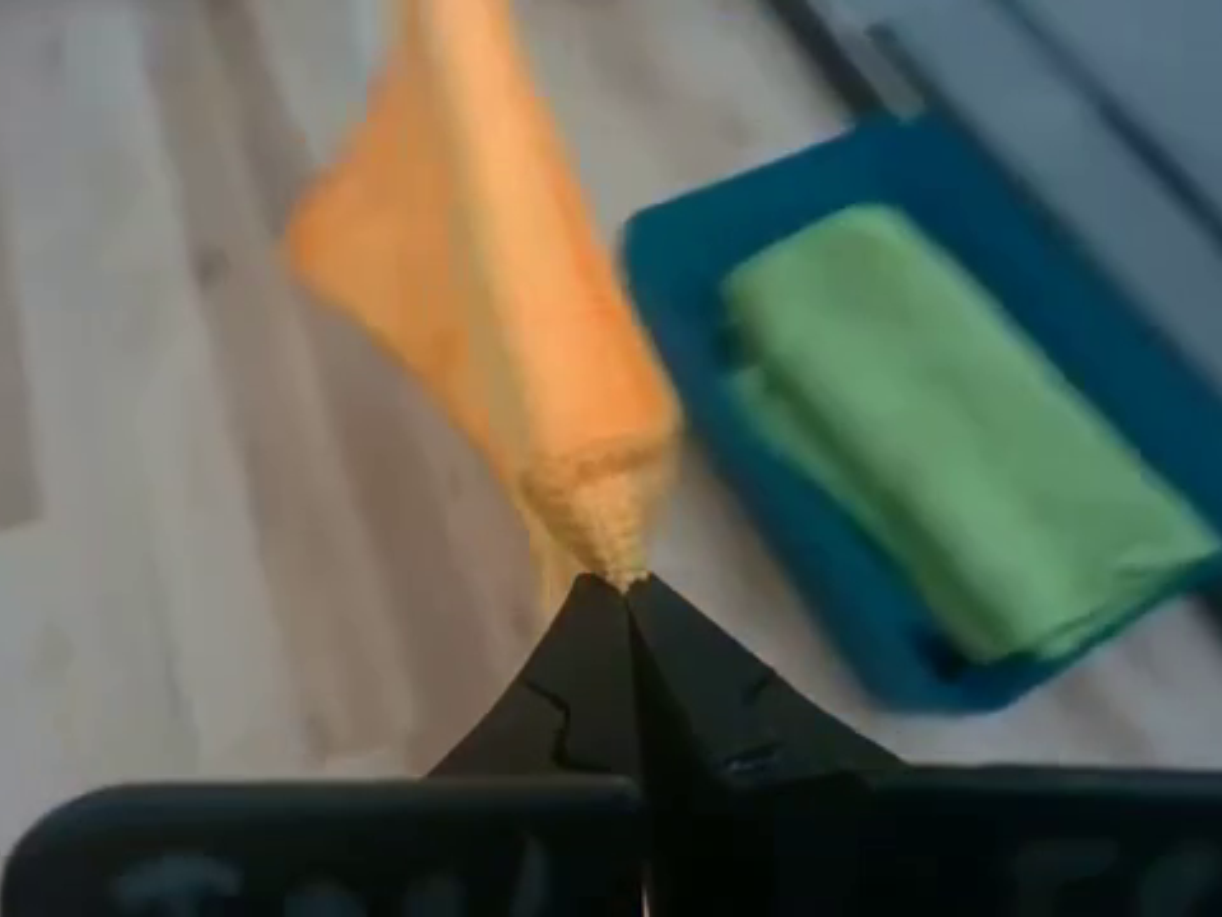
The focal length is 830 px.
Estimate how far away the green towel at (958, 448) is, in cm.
34.3
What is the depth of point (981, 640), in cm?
33.5
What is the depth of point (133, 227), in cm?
44.3
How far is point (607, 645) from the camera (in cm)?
8.2
